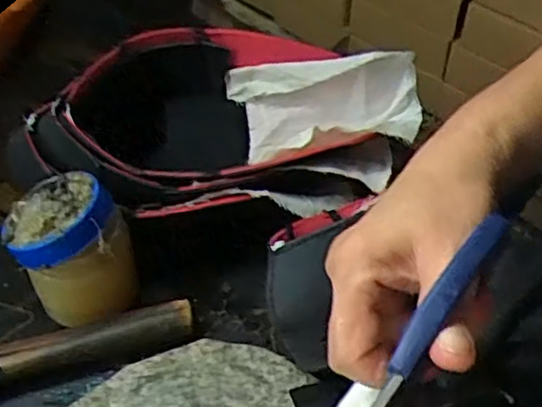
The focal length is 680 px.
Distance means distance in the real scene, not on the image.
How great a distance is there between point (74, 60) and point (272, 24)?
2.586 ft

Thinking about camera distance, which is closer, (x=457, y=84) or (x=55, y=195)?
(x=55, y=195)

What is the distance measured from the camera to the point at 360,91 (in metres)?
0.59

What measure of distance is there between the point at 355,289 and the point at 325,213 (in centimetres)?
27.9

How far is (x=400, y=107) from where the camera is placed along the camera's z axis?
59.0 centimetres

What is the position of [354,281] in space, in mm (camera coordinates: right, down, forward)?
(34, 31, 277)

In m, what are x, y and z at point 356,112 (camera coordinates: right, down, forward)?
(0.075, -0.080, 0.598)

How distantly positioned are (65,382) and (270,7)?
1.19 meters

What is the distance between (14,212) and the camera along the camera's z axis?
470mm

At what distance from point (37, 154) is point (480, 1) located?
2.365ft

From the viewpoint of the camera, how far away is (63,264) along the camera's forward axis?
0.47 meters

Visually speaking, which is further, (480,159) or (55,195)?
(55,195)

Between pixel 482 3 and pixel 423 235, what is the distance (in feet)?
2.74

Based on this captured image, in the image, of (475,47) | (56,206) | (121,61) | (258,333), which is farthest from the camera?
(475,47)

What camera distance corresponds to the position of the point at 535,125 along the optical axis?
0.30 m

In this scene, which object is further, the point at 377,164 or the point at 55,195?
the point at 377,164

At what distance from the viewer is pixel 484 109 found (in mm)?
306

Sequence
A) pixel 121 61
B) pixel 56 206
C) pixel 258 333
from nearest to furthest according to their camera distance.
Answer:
pixel 56 206 < pixel 258 333 < pixel 121 61

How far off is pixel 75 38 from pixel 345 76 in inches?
15.33

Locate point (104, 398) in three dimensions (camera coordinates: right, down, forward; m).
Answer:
(-0.112, 0.130, 0.460)

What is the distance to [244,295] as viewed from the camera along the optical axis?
54.5cm

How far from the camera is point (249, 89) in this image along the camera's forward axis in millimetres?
608

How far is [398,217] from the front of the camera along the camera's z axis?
279mm
